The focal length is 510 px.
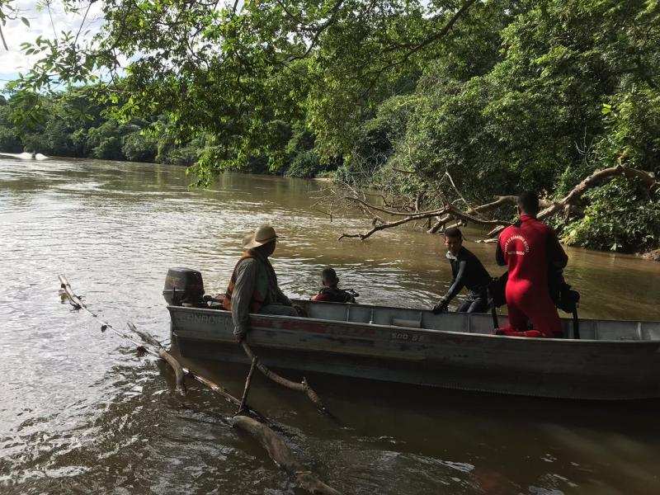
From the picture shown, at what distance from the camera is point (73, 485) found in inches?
150

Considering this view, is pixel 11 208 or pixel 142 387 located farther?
pixel 11 208

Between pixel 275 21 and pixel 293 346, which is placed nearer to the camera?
pixel 293 346

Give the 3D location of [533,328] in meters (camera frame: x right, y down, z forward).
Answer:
(2.15, 0.86, 5.36)

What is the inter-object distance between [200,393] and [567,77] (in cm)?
1468

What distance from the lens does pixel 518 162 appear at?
1639cm

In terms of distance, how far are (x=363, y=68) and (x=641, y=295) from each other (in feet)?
23.8

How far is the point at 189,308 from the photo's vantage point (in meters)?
5.89

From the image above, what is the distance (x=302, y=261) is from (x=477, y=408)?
7.71 meters

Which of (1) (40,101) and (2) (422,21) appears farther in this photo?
(2) (422,21)

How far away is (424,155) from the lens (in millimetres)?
18859

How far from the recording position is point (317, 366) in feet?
19.2

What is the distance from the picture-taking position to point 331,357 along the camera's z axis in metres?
5.73

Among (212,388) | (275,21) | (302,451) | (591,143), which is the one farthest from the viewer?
(591,143)

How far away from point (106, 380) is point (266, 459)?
7.93ft

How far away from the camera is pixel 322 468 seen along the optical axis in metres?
4.15

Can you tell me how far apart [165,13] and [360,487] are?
624 cm

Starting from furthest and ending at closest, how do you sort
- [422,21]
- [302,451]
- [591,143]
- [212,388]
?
[591,143] → [422,21] → [212,388] → [302,451]

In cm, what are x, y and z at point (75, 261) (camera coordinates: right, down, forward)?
(-554, 31, 1106)

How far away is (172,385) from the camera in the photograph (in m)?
5.56

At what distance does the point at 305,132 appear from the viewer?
1925 inches

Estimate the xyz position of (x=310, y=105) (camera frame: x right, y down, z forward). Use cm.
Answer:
(-44, -323, 1154)

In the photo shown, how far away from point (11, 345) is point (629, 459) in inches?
273
